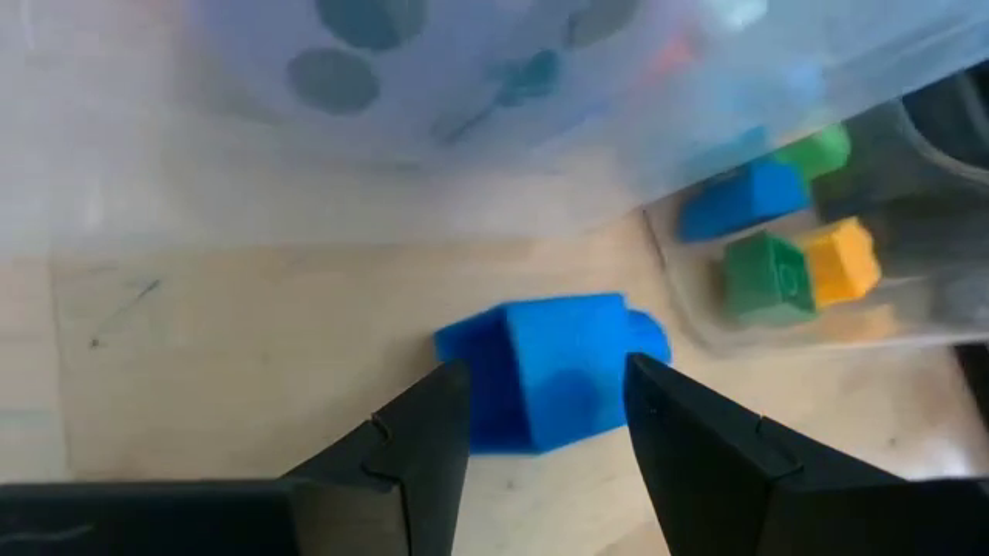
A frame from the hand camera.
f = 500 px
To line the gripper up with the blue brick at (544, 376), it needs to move 0.1 centimeters to the left.
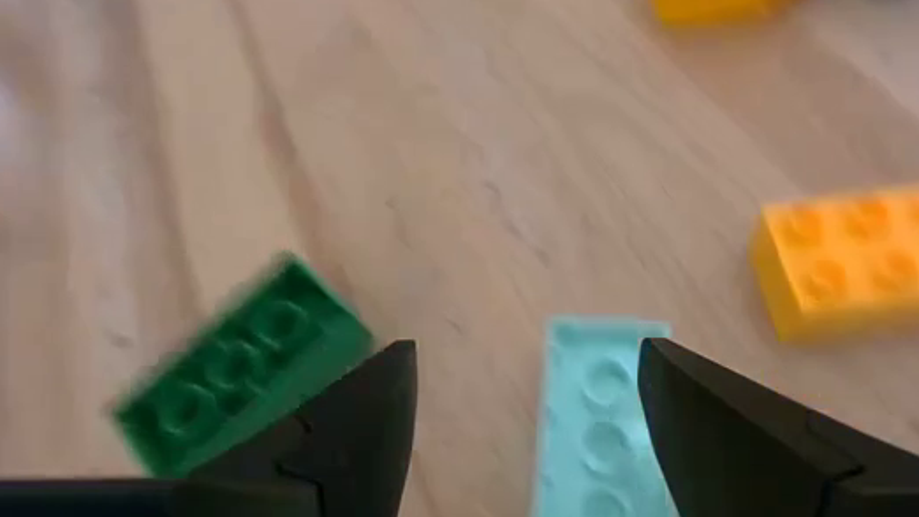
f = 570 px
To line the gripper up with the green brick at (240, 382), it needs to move 7.2 centimeters to the left.
